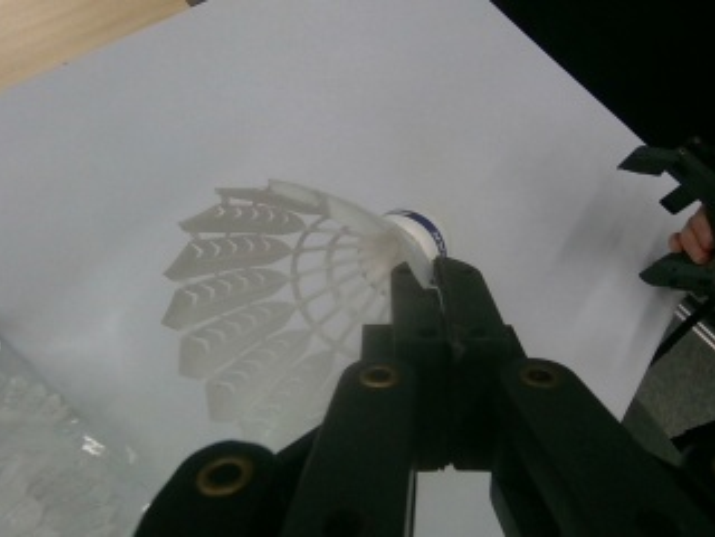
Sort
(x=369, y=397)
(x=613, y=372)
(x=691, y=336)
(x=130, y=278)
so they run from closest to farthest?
(x=369, y=397), (x=130, y=278), (x=613, y=372), (x=691, y=336)

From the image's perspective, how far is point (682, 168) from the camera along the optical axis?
363 millimetres

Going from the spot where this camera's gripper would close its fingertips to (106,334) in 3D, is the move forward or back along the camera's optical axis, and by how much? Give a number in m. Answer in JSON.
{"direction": "forward", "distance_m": 0.193}

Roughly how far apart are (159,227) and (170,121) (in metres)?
0.086

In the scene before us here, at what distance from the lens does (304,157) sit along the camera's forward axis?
390 millimetres

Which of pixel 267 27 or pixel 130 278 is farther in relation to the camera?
pixel 267 27

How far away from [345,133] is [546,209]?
20.0 centimetres

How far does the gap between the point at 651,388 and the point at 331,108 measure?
4.200 ft

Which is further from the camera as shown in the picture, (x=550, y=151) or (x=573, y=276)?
(x=550, y=151)

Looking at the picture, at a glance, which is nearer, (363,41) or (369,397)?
(369,397)

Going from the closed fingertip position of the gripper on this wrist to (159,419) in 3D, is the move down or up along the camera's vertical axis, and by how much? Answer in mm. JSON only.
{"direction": "down", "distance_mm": 83}

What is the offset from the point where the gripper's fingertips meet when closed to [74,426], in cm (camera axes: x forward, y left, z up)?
(17.1, 17.7, -8.2)

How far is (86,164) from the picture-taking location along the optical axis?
33.9 cm

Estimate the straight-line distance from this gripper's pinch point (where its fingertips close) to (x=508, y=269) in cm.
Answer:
31.8

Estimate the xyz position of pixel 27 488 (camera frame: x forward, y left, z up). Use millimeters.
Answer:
(269, 176, -118)

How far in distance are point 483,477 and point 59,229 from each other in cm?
33.1

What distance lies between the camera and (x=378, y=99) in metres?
0.433

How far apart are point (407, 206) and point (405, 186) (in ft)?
0.062

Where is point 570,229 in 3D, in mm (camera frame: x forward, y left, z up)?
(446, -202, 37)

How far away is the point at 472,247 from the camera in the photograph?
407 mm

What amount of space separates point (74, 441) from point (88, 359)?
4.7cm

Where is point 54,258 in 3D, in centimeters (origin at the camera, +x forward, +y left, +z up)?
(31.3, 18.9, 0.6)

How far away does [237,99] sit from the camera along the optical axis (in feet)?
1.285

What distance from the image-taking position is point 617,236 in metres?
0.460

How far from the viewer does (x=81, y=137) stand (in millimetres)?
345

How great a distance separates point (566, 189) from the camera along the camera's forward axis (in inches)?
18.18

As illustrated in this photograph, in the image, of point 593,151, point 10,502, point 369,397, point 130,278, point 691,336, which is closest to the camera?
point 369,397
